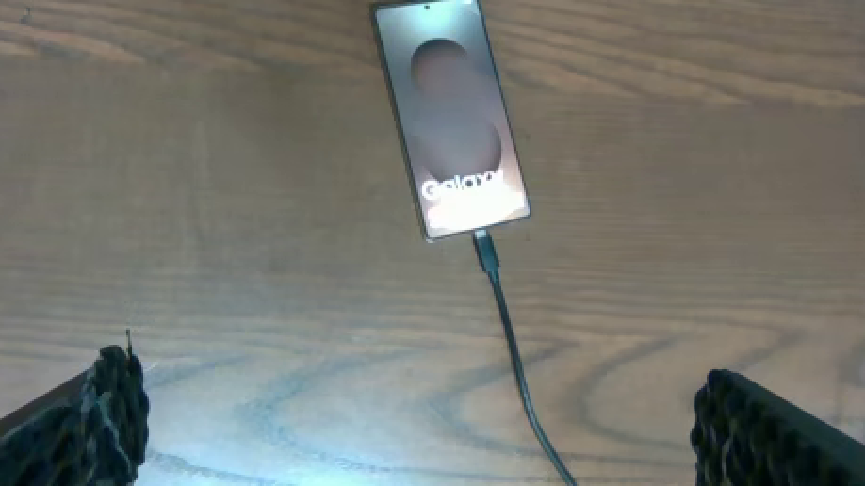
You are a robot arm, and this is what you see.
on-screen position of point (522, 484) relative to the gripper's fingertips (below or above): below
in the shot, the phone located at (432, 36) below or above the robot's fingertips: above
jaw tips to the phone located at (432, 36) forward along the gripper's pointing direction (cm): 35.5
